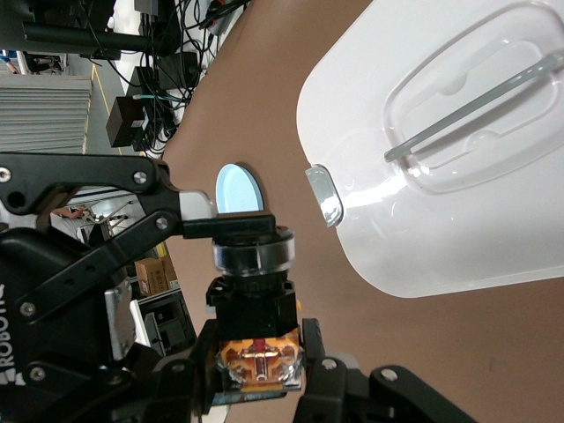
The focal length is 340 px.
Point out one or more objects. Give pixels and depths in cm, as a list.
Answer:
- orange switch [253, 310]: 13.5 cm

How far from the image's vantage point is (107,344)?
0.479 ft

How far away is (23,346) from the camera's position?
13.8 centimetres

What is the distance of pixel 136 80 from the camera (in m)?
1.054

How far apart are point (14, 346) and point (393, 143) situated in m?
0.274

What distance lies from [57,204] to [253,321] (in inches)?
4.05

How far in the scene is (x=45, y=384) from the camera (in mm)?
135

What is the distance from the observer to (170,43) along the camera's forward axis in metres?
0.902

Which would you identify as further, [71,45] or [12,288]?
[71,45]

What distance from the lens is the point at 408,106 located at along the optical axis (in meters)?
0.269

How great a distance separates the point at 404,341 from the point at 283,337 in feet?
1.419

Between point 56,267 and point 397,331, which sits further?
point 397,331

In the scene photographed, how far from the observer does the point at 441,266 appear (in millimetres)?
276

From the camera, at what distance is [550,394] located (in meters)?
0.365

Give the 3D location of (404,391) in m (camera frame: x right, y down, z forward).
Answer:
(0.035, 0.052, 0.099)

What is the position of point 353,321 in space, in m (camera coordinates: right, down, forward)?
(0.119, 0.186, 0.583)

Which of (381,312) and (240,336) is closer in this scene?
(240,336)
